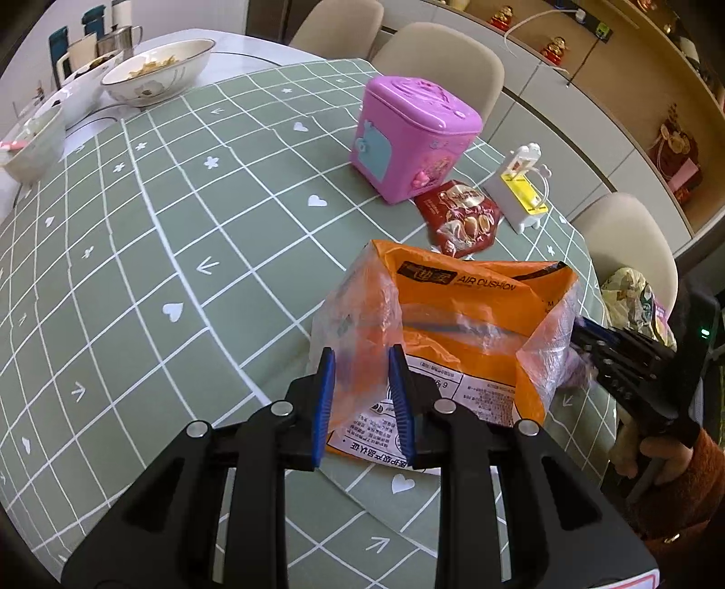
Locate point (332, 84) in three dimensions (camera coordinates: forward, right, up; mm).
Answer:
(322, -39, 296)

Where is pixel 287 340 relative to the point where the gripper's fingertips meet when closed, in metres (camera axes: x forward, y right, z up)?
(0.030, -0.043, 0.004)

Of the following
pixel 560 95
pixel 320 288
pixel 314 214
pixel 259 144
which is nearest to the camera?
pixel 320 288

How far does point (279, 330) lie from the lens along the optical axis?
0.162 meters

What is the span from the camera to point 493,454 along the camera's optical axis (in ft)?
0.197

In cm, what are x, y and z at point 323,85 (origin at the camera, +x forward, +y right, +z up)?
(31.5, -5.1, 28.7)

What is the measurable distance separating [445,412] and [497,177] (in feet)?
0.930

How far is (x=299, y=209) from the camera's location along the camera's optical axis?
0.673 ft

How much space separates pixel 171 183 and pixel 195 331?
13.8cm

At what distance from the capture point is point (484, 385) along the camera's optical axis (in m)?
0.151

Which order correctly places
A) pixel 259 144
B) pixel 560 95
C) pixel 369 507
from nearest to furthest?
pixel 369 507, pixel 259 144, pixel 560 95

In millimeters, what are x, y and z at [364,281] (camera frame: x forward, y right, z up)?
(120, 2, 3)

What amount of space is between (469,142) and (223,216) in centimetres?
20.1

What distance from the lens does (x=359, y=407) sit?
0.108 metres

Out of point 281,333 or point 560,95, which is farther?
point 560,95

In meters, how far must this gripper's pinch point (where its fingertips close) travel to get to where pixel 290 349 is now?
0.049

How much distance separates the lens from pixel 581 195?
72.2cm

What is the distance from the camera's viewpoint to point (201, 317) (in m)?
0.151

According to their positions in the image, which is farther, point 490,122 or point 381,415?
point 490,122

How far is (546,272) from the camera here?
0.480 feet

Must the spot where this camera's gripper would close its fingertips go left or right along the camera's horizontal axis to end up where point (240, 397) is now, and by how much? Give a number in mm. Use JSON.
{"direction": "left", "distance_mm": 66}

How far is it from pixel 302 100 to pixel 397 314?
30.8 centimetres

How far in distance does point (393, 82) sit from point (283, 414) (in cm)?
21.7

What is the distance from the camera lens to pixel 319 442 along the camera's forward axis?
2.63 inches

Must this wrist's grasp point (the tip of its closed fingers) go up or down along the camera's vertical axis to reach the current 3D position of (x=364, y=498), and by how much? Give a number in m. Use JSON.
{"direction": "down", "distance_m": 0.087}

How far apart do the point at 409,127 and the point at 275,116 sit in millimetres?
178

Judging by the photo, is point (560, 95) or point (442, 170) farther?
point (560, 95)
